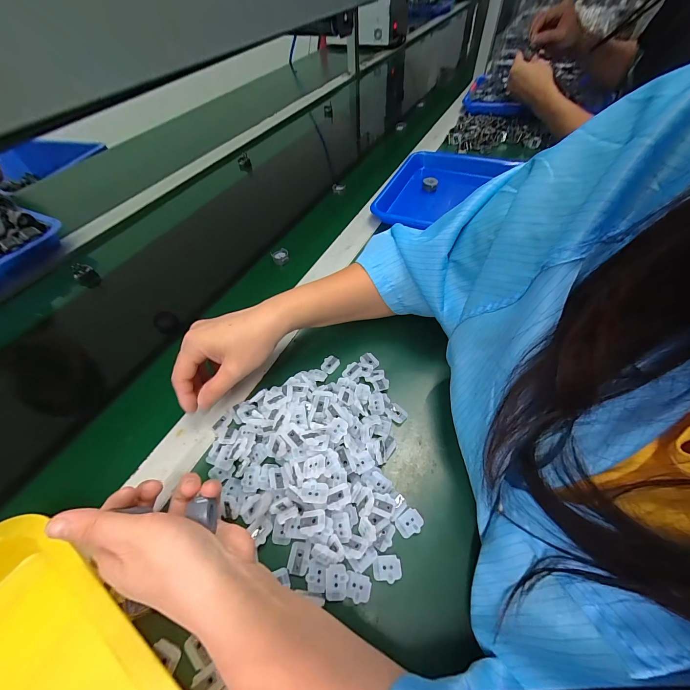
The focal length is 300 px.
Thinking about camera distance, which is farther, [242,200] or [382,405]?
[242,200]

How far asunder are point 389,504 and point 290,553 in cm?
8.9

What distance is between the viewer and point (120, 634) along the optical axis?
193 millimetres

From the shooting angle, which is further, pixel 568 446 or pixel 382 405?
pixel 382 405

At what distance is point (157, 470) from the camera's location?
0.944 ft

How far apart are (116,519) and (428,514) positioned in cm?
23.2

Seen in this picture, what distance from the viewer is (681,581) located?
10.9 cm

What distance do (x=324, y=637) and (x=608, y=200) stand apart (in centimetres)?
29.2

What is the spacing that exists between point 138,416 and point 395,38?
1605 millimetres

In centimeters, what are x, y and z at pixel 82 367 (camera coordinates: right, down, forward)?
(-77.9, 6.6, 88.0)

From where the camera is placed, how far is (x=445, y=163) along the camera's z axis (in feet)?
1.894

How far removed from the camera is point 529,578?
16.8cm

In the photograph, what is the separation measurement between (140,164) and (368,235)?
1145 mm

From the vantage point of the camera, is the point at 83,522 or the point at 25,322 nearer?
the point at 83,522

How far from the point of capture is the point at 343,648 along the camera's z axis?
17.6cm

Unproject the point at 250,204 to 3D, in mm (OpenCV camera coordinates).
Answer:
(-246, -367, 771)

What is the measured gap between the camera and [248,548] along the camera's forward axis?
0.201 m

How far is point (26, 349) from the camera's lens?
30.65 inches

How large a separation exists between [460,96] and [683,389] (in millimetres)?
933

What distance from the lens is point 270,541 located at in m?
0.247

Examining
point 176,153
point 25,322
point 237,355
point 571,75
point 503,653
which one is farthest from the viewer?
point 176,153

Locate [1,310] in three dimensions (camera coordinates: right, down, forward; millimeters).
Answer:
(-617, -62, 533)

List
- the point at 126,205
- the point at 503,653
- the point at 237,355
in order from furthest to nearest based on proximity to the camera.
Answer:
the point at 126,205, the point at 237,355, the point at 503,653
